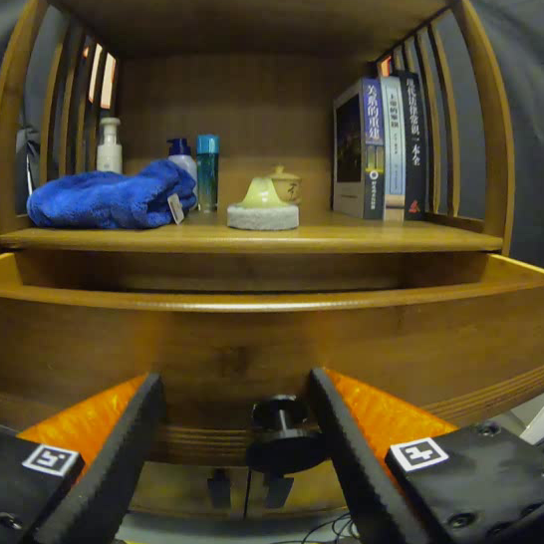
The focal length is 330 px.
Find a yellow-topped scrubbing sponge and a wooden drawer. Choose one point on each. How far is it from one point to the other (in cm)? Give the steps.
Yellow-topped scrubbing sponge: at (263, 209), depth ≈ 32.4 cm
Wooden drawer: at (240, 344), depth ≈ 14.1 cm
Difference across the image ≈ 9.6 cm
Depth difference = 32.4 - 14.1 = 18.3 cm
Total distance = sqrt(difference across the image^2 + depth difference^2) = sqrt(9.6^2 + 18.3^2) = 20.7 cm
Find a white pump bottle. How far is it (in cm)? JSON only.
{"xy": [109, 145], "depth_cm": 50.5}
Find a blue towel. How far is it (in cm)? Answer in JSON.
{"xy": [111, 199], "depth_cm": 30.6}
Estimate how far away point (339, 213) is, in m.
0.526
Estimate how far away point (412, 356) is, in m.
0.146
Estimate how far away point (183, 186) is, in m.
0.425
